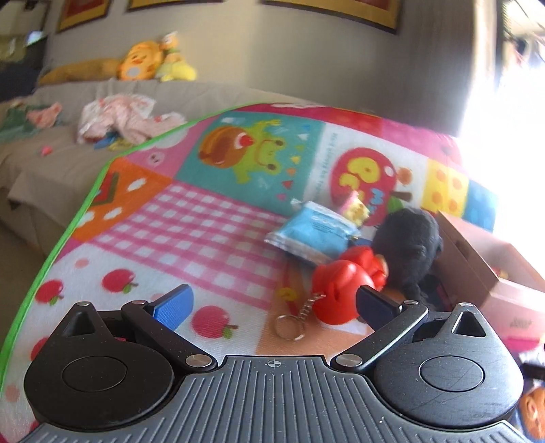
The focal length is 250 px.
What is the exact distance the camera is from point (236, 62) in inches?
42.81

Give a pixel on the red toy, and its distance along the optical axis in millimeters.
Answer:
(344, 290), 178 millimeters

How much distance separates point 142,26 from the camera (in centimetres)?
101.9

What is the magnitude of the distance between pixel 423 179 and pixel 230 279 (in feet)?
1.198

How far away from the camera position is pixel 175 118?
82.8 centimetres

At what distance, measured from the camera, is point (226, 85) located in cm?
96.8

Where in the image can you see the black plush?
(409,245)

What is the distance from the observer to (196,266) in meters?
0.221

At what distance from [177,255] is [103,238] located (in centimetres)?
8.9

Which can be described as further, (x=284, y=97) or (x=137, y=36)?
(x=137, y=36)

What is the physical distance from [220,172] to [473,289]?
379 millimetres

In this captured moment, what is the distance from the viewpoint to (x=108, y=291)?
16.4 centimetres

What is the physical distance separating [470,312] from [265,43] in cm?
135.1

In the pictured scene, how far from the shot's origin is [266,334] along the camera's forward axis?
0.173 meters

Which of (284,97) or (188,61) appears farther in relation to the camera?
(188,61)

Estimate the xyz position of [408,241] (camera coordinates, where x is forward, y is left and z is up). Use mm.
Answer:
(200, -118, -14)

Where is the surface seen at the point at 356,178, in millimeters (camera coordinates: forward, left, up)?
(390, -135, 75)

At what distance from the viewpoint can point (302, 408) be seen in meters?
0.042
